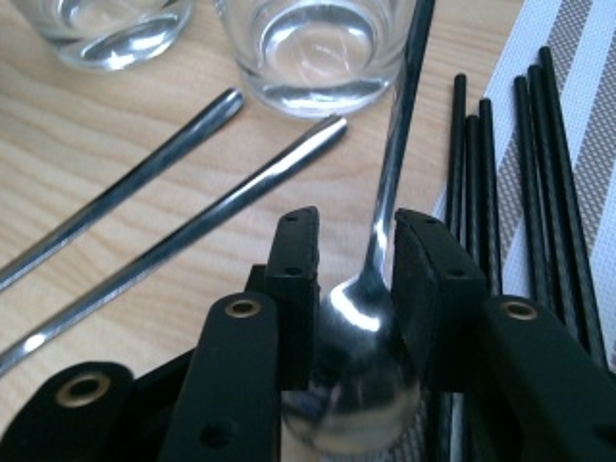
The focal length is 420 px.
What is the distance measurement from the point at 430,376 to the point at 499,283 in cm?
5.6

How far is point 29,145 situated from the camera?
16.0 centimetres

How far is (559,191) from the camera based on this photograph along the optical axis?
0.129 metres

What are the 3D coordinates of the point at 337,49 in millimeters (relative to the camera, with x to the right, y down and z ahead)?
(12, -69, 159)

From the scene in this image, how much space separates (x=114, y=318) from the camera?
12.8 cm

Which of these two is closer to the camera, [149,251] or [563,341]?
[563,341]

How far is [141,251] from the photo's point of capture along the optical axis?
5.39 inches

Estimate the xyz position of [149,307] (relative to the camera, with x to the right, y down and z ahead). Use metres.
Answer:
(-0.048, 0.023, 0.129)

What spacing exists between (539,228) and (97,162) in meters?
0.152

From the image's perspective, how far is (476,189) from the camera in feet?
0.436

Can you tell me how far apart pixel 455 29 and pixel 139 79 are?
130mm

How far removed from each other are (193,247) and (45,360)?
0.174 ft

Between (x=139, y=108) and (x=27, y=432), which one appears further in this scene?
(x=139, y=108)

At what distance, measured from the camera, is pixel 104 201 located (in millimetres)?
146

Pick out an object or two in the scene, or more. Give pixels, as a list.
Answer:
- glass (320, 45)
- steel spoon (385, 193)

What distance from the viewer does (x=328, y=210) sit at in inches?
5.42

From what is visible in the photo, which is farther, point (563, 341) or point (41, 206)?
point (41, 206)

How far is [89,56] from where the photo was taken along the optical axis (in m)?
0.170
